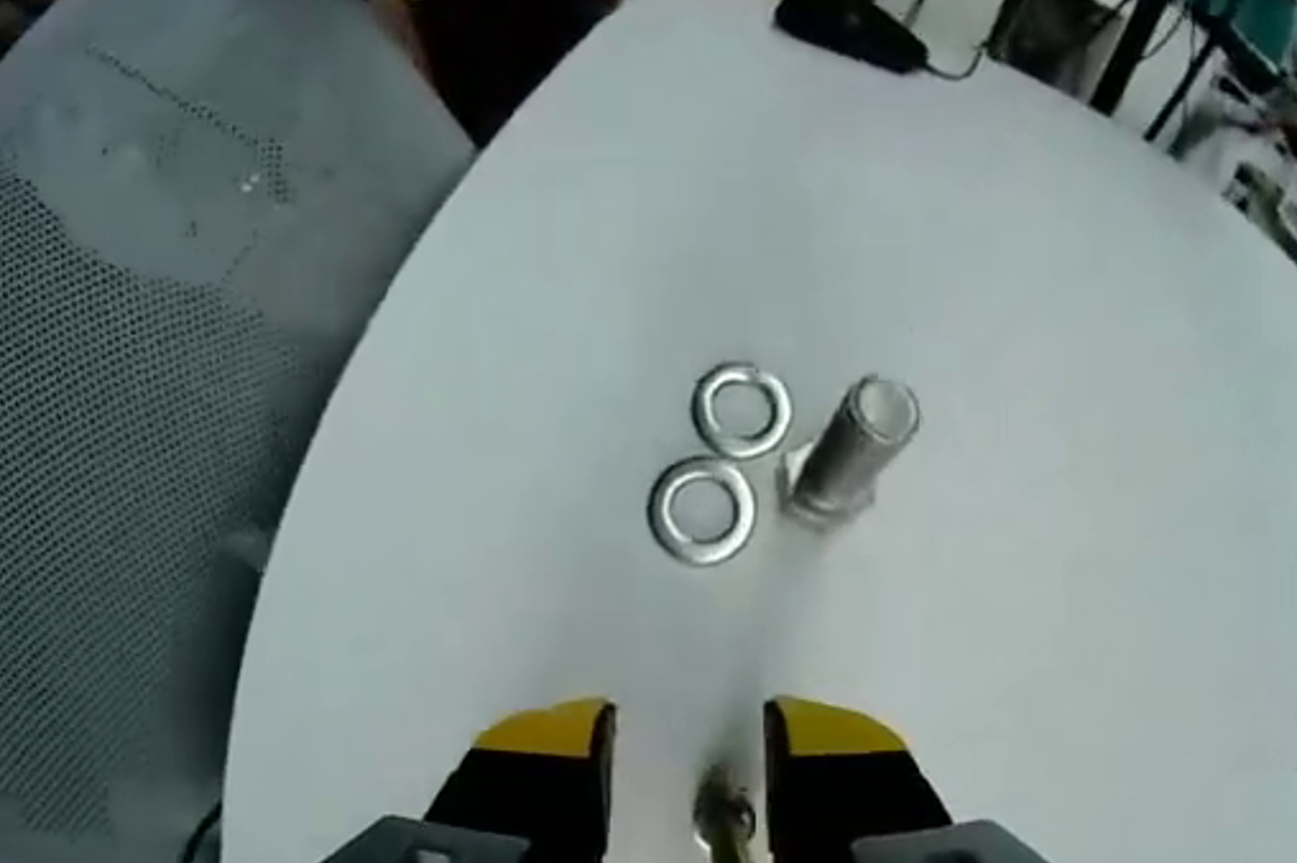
Pick the nearer of the black mouse at pixel x=848, y=26 and the larger grey metal cylinder at pixel x=851, y=448.
Looks like the larger grey metal cylinder.

Where along the depth axis is the small metal stud at pixel x=726, y=838, counting from the camera?
0.116 m, roughly.

Measured side to side, is the larger grey metal cylinder at pixel x=851, y=448 larger than 0.046 m?
no

Checking: how far is the white table at pixel x=1094, y=363 from my camera right now?
0.198 m or so.

